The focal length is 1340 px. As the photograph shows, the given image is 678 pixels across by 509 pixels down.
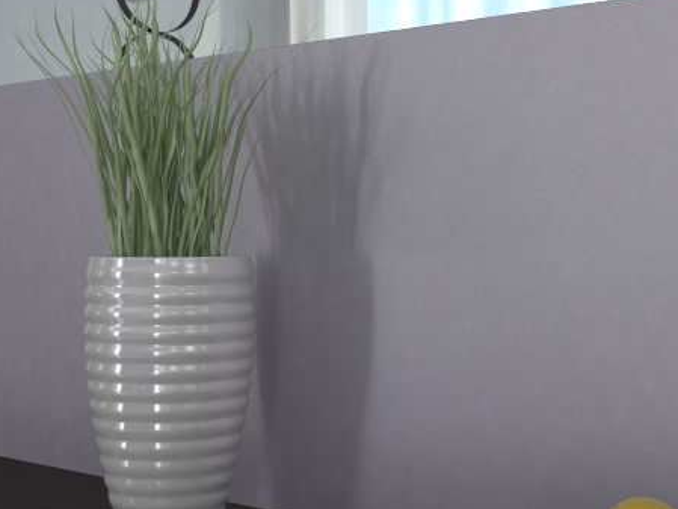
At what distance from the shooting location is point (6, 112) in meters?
1.64

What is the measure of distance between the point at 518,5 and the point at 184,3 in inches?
58.4

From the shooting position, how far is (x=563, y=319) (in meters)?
1.05

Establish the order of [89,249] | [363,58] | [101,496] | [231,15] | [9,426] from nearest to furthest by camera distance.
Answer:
[363,58]
[101,496]
[89,249]
[9,426]
[231,15]

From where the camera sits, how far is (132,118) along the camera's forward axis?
1143 mm

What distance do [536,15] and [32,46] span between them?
4.23 meters

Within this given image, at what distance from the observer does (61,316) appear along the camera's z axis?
61.5 inches

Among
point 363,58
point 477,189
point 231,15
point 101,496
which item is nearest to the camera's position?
point 477,189

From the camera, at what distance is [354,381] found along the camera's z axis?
1225 mm

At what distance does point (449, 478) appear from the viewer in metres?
1.14

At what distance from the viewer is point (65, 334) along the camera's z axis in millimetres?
1556

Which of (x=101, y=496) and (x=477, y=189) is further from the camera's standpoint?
(x=101, y=496)

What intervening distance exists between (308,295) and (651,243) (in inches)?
15.0

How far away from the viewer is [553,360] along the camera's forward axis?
41.9 inches

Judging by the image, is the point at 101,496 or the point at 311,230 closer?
the point at 311,230

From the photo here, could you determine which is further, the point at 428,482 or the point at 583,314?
the point at 428,482

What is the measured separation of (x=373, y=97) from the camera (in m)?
1.20

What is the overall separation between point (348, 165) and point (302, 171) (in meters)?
0.06

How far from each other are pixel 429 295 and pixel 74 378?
548 mm

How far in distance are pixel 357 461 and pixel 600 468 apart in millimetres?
267

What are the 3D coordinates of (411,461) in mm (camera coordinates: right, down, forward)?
(64, 180, 1175)

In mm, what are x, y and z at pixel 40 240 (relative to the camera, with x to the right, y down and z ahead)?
(-346, -17, 1594)

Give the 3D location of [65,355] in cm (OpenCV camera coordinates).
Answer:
(-31, 11, 156)
